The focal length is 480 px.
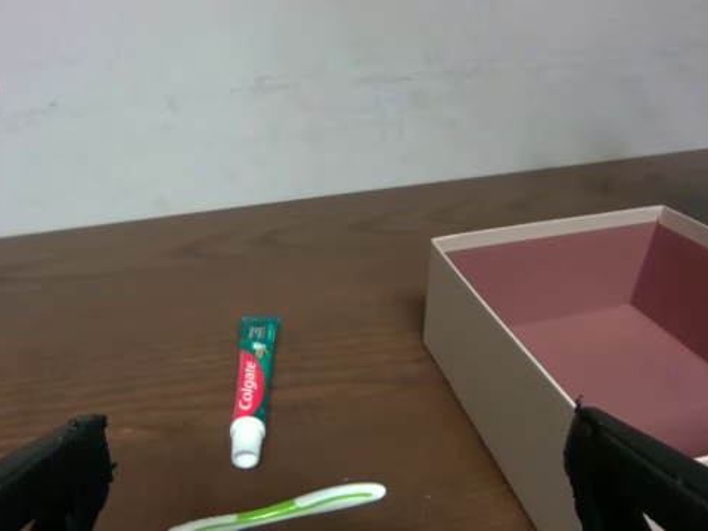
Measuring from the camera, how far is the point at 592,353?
0.367m

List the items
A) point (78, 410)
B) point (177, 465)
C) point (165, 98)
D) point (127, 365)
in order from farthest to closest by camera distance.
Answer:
point (165, 98) > point (127, 365) > point (78, 410) > point (177, 465)

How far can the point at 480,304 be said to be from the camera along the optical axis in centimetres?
27.6

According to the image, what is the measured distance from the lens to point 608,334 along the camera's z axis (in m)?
0.385

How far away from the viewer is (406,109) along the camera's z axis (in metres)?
0.603

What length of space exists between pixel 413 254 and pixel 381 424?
22.6cm

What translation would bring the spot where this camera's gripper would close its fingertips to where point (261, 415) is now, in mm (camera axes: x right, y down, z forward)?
(-52, 60, 203)

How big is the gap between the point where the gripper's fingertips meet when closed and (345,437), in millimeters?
220

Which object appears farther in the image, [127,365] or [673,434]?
[127,365]

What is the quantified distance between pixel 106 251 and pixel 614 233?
48.9 centimetres

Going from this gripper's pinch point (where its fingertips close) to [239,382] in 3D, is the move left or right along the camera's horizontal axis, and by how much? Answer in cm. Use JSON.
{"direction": "left", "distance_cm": 7.0}

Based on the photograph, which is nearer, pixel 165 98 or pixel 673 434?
pixel 673 434

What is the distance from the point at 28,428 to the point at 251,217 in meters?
0.335

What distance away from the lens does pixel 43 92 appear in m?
0.485

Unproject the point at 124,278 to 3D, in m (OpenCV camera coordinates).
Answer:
(-0.230, 0.013, 0.467)

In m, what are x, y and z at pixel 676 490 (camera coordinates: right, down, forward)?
(0.044, 0.031, 0.068)

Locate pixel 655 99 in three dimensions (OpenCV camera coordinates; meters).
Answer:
(0.424, -0.234, 0.692)

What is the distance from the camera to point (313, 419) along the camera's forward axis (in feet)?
1.030

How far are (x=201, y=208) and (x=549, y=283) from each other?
41.7 centimetres

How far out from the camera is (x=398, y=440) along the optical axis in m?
0.300

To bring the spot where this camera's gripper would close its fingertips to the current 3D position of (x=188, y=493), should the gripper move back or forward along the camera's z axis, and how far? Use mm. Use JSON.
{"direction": "forward", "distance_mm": 172}

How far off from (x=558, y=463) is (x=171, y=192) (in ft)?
1.664

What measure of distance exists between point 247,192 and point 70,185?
20.5cm

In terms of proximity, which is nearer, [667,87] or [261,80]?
[261,80]

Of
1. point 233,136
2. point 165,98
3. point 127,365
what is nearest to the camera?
point 127,365

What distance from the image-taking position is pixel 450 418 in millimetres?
315

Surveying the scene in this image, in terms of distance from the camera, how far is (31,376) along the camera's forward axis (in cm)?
34.8
